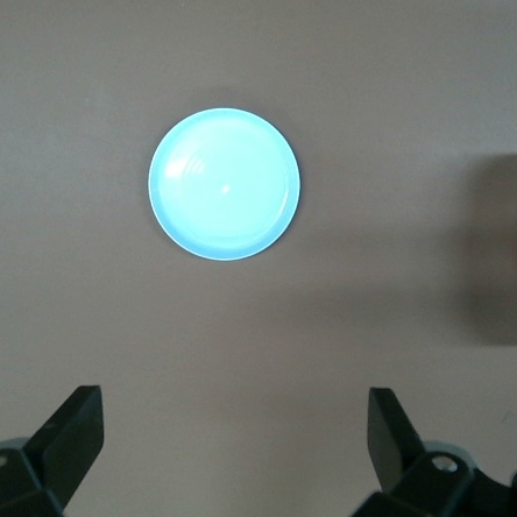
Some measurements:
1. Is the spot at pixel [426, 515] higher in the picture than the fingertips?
No.
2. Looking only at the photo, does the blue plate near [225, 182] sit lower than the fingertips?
No.
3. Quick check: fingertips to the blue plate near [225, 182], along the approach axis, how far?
Roughly 413 mm ahead of the tips.
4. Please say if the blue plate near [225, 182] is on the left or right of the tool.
Left for the blue plate near [225, 182].
